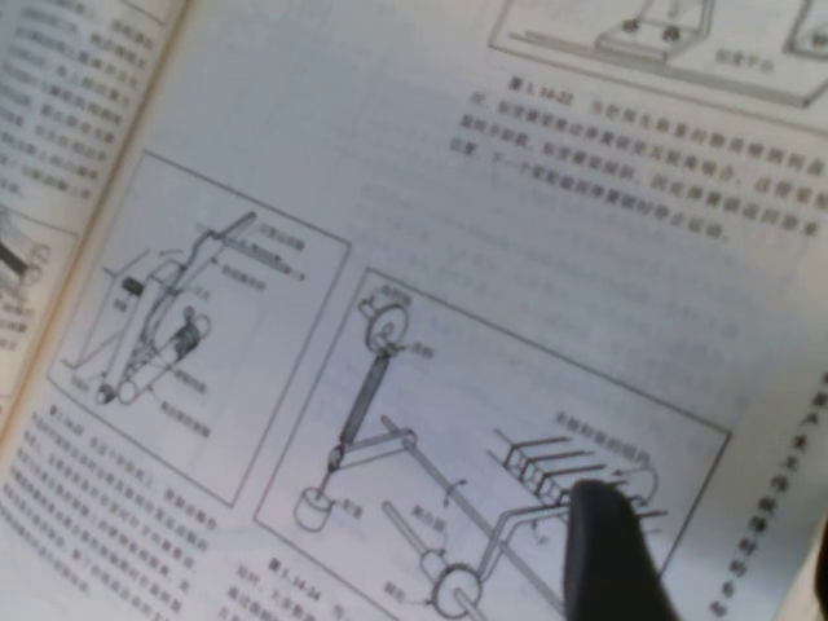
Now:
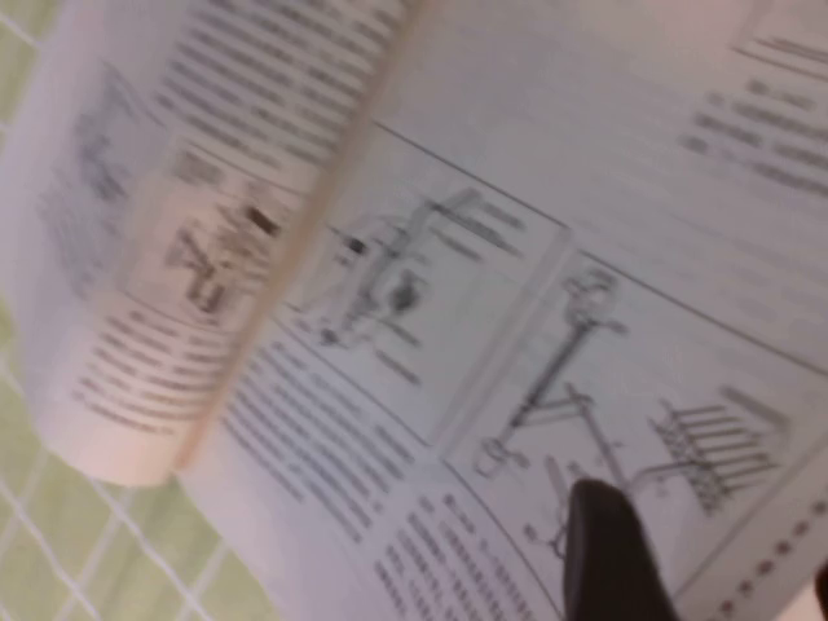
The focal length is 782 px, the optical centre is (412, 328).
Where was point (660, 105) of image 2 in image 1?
[429, 110]
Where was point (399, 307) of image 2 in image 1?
[183, 350]
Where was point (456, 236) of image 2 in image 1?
[237, 265]
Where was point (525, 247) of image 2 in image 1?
[310, 270]
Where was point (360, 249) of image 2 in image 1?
[139, 290]
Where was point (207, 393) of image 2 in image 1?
out of view
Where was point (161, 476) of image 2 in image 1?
out of view
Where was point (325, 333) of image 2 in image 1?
[103, 389]
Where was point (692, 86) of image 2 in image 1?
[458, 87]
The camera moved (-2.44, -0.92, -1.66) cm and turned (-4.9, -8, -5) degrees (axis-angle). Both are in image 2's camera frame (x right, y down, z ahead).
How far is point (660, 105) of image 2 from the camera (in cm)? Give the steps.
Same point in image 1: (429, 110)
Lens distortion: small
Without the rotation = (429, 110) rotated by (4.9, 8, 5) degrees = (564, 39)
Parallax in x = 564 - 660 = -96 px
Pixels from centre = 564 - 412 = 152 px
Depth = (focal length * move right - pixels from centre * move ahead) / parallax = (782 * (-2.44) - 152 * (-1.66)) / (-96) = (-1908.08 - (-252.32)) / (-96) = -1655.76 / (-96) = 17.2 cm
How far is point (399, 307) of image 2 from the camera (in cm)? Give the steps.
Same point in image 1: (183, 350)
Lens distortion: small
Without the rotation = (183, 350) rotated by (4.9, 8, 5) degrees = (299, 269)
Parallax in x = 299 - 399 = -100 px
Pixels from centre = 299 - 412 = -113 px
Depth = (focal length * move right - pixels from centre * move ahead) / parallax = (782 * (-2.44) - (-113) * (-1.66)) / (-100) = (-1908.08 - 187.58) / (-100) = -2095.66 / (-100) = 21.0 cm
